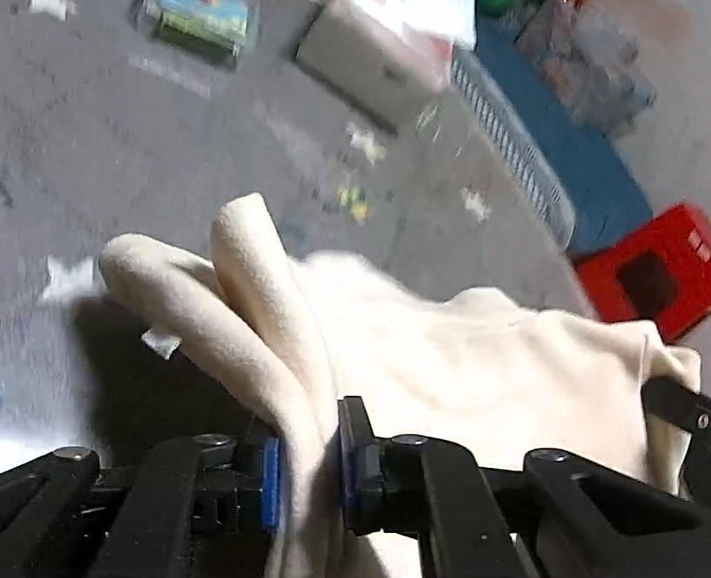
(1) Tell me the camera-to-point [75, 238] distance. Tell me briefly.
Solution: About 21.3 centimetres from the camera.
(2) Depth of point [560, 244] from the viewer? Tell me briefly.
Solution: Around 150.7 centimetres.
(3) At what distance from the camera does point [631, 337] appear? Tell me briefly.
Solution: That's 28.2 centimetres.
